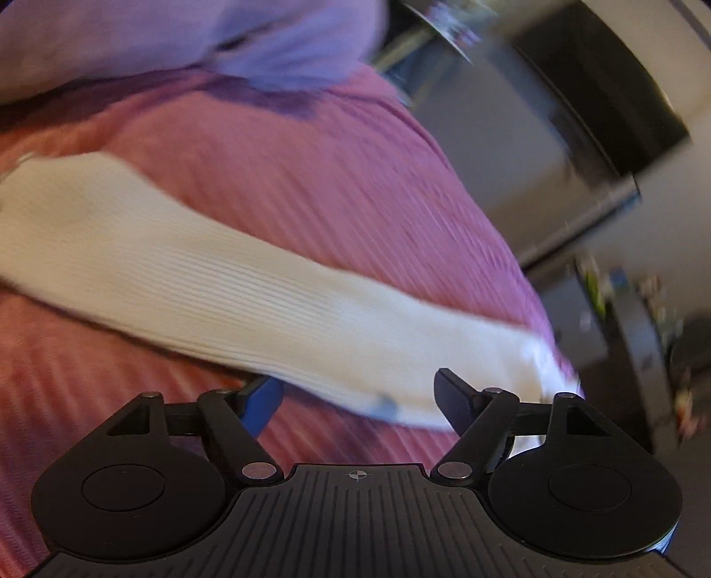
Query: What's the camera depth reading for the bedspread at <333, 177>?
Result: It's 252 millimetres away.
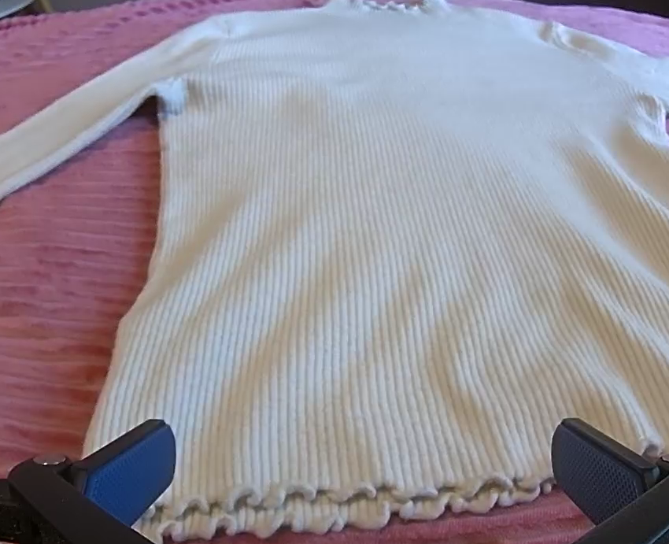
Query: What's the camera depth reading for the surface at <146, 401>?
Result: It's 240 millimetres away.
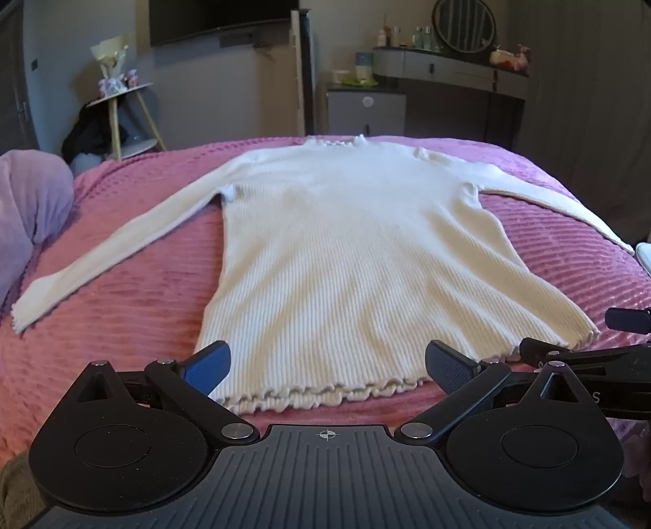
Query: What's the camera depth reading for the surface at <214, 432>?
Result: It's 63 millimetres away.
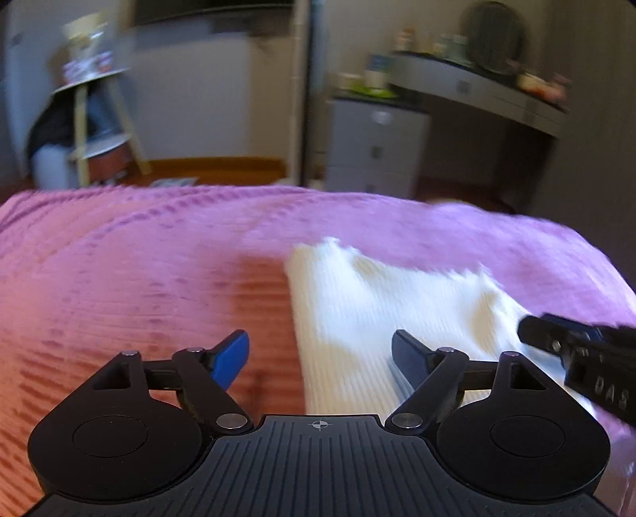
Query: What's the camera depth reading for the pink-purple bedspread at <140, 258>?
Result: It's 250 millimetres away.
